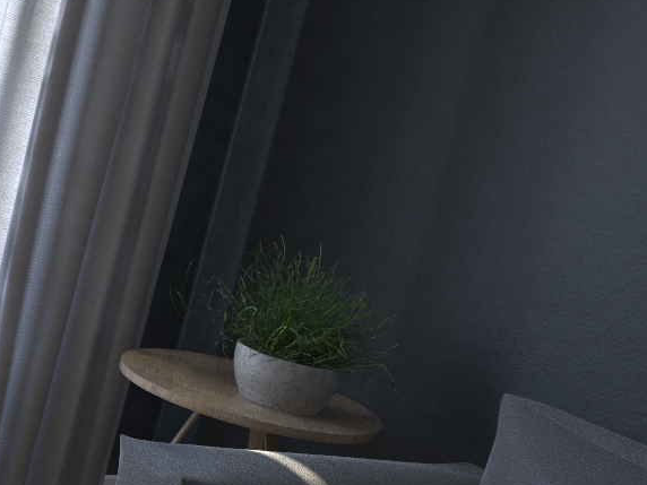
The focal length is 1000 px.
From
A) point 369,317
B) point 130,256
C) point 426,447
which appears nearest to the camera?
point 426,447

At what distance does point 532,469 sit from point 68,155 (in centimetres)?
143

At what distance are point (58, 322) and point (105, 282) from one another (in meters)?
0.16

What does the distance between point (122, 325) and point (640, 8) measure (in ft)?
4.87

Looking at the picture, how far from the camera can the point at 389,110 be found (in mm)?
2584

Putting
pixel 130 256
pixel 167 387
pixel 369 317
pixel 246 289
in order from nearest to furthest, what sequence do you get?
pixel 167 387 → pixel 369 317 → pixel 130 256 → pixel 246 289

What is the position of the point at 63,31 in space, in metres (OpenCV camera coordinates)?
(-0.63, -0.51, 2.40)

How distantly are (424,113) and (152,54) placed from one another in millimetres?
716

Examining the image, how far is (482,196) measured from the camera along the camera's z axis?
232cm

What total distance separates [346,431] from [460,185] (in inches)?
26.5

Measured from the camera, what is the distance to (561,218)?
7.09 feet

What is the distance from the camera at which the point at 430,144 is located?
2463mm

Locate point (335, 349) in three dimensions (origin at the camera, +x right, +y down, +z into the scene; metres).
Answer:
(0.02, 0.23, 2.11)

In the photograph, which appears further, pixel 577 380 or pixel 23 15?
pixel 23 15

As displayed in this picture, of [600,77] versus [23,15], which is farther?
[23,15]

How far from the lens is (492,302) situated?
225 cm

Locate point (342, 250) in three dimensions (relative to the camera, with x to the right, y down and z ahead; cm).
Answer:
(5, 2, 262)

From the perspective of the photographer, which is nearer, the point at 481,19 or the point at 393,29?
the point at 481,19

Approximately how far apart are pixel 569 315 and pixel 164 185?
1.13 meters

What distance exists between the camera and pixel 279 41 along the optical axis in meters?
2.96

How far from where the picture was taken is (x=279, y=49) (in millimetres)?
2955

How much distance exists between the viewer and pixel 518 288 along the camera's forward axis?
221 cm

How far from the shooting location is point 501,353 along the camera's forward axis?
2.21 meters
